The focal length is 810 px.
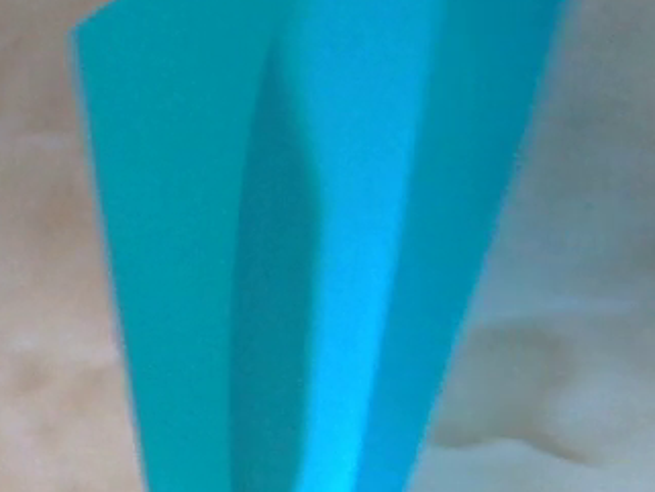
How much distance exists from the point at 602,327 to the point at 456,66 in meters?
0.057

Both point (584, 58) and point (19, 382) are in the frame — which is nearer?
point (584, 58)

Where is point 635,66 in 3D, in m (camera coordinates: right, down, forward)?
(0.054, -0.031, 0.153)

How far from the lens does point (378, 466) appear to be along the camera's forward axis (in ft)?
0.541

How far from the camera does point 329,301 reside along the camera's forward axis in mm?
148

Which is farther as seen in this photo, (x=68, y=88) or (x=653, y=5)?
(x=68, y=88)

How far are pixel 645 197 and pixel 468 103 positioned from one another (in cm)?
3.7

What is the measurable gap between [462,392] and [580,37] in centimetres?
7.2

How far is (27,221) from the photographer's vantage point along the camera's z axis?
246 mm

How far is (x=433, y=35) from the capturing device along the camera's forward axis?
0.165 metres

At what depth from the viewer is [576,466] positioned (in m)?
0.155

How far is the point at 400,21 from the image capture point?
0.534ft

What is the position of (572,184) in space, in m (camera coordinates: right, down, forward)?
(0.045, -0.011, 0.158)

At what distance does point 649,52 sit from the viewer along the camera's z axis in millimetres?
152

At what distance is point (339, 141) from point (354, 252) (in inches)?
0.82

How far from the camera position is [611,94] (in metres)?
0.155

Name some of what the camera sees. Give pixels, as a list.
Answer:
- paper plane [303, 248]
